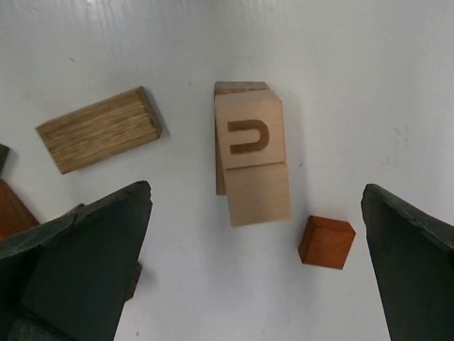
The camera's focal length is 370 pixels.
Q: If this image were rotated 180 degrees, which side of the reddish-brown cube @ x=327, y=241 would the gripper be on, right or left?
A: right
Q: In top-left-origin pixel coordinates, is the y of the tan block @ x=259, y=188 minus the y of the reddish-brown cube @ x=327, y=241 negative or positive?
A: negative
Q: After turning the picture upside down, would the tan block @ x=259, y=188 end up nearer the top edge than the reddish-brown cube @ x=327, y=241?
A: no
